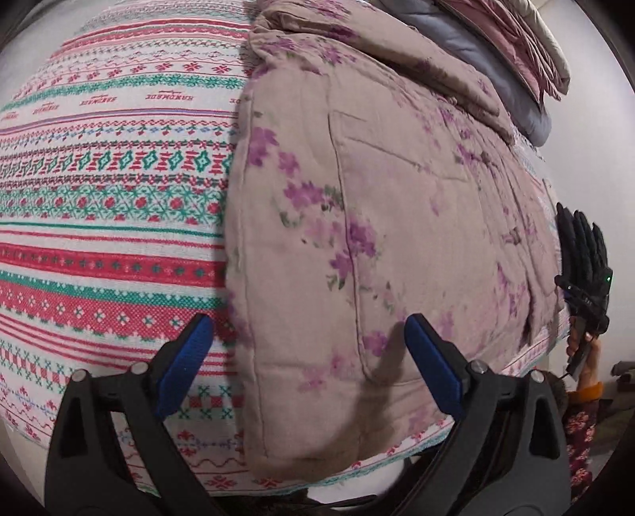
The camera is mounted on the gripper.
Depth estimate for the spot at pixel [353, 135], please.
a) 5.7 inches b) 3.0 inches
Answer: a)
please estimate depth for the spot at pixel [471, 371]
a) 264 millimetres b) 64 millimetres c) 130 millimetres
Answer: b)
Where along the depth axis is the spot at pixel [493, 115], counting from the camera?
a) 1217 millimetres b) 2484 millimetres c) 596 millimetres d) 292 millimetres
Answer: d)
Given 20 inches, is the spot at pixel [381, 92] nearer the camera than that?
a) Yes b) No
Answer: a)
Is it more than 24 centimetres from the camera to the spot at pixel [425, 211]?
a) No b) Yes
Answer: a)
